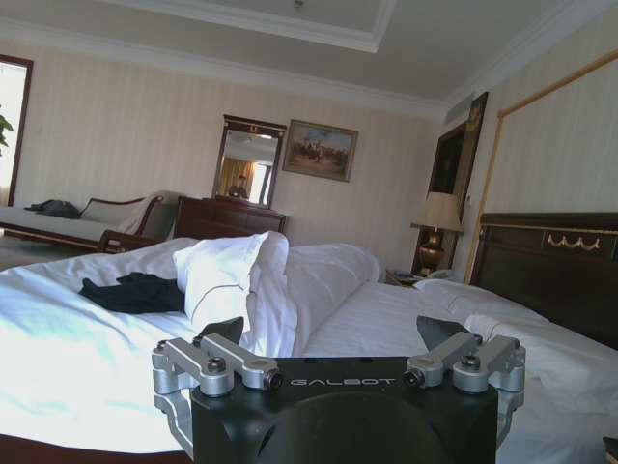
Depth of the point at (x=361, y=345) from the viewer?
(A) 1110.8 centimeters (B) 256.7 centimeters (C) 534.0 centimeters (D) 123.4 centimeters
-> D
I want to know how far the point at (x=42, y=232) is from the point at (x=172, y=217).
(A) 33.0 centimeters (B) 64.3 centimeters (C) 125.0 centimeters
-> C
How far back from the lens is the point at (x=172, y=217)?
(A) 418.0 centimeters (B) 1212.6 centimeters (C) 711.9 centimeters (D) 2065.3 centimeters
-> A
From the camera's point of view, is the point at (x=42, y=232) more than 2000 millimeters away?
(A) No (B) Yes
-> B
